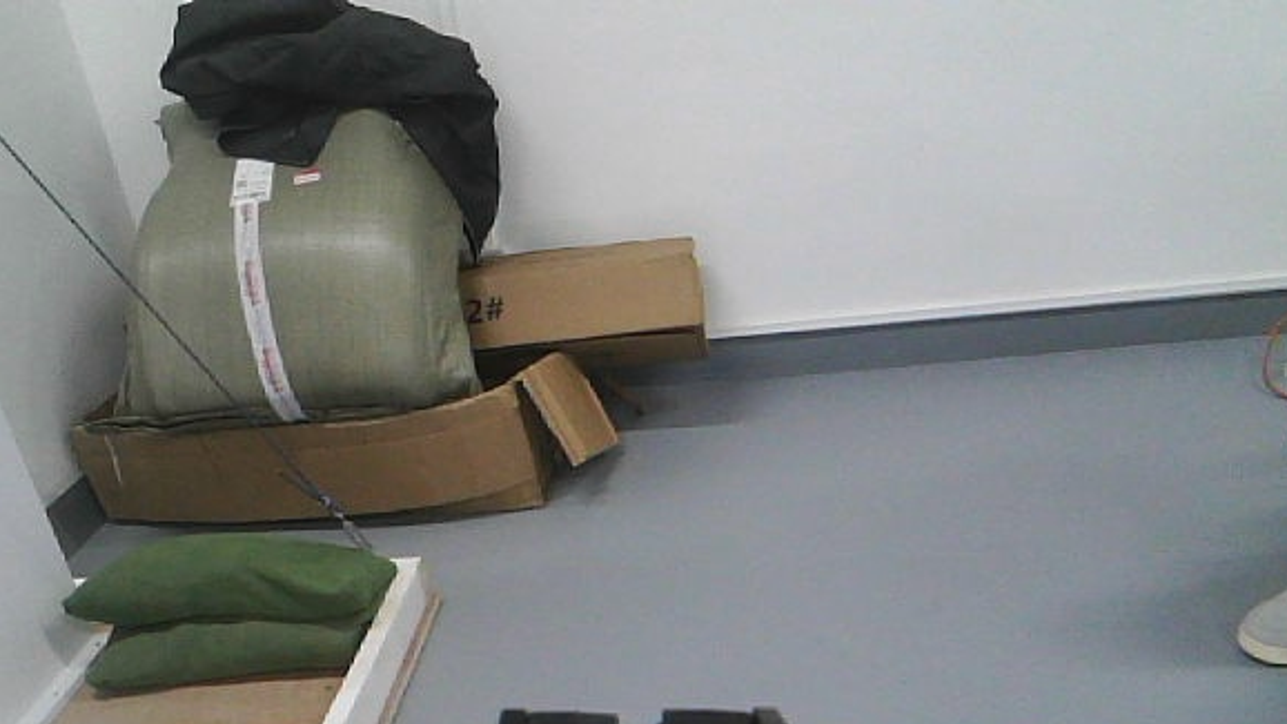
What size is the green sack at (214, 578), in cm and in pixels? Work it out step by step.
Actual span ≈ 46.9 cm
Edges: (80, 583), (394, 572)
Apparent span = sqrt((394 - 80)^2 + (583 - 572)^2) = 314 px
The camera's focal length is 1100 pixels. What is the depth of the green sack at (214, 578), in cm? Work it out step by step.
Distance = focal length * actual span / apparent span = 1100 * 46.9 / 314 = 164.3 cm
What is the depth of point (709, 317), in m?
2.481
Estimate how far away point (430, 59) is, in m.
2.052
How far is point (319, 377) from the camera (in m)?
1.938
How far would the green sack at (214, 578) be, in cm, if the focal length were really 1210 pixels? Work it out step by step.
Distance = focal length * actual span / apparent span = 1210 * 46.9 / 314 = 180.7 cm
